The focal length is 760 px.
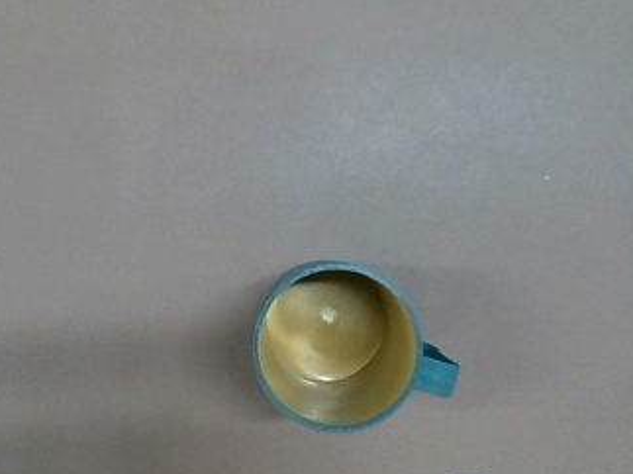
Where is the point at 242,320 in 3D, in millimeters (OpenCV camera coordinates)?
(-46, 50, 463)

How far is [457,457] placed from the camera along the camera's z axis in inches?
18.47

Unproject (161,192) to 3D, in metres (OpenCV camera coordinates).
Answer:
(-0.095, -0.027, 0.459)

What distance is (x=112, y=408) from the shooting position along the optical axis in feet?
1.51

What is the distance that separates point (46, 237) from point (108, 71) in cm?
10.9

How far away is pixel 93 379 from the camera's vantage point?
0.46m

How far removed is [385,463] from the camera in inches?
18.42

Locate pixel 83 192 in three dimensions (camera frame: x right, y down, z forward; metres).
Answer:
(-0.143, -0.027, 0.458)

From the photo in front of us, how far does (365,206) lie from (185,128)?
0.12 meters

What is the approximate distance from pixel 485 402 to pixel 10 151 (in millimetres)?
328

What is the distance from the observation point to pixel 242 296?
462 mm

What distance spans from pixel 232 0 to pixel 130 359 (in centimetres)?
22.8

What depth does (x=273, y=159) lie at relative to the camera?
461mm

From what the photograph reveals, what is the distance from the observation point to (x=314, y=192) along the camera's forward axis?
0.46 meters

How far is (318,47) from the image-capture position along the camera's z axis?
0.46 metres

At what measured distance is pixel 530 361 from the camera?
1.539 ft

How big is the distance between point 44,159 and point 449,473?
1.029 feet

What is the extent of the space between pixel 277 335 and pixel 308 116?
13.5cm
